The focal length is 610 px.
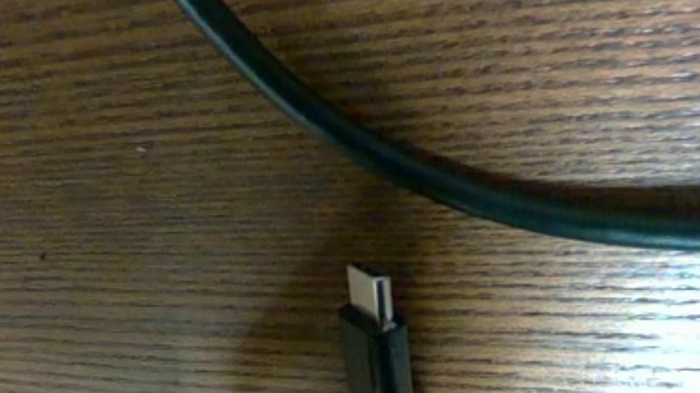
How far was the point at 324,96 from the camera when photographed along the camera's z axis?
81 millimetres

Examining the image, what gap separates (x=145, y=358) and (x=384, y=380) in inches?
1.65

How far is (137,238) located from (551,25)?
6.5 cm

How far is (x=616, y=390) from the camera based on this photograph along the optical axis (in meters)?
0.09

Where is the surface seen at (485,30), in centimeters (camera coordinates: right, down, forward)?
(1.6, -2.0, 7.5)

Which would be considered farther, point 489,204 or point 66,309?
point 66,309

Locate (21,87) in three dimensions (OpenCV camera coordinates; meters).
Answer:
(-0.050, -0.017, 0.089)

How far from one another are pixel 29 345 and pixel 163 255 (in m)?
0.04

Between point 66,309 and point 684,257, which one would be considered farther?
point 66,309

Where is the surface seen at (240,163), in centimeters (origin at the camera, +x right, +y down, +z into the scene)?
(-1.6, -0.5, 8.6)

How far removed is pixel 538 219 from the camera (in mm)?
78

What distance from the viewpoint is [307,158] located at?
3.30 inches

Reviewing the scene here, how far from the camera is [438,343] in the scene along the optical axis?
0.289 feet

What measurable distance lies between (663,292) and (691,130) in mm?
21

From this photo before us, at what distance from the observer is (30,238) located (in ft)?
0.32

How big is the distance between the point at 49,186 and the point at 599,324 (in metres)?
0.08

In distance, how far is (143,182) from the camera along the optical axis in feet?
0.29

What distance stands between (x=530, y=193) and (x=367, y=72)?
26 millimetres

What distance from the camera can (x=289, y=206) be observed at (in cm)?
8.6

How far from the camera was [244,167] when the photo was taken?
8.6cm
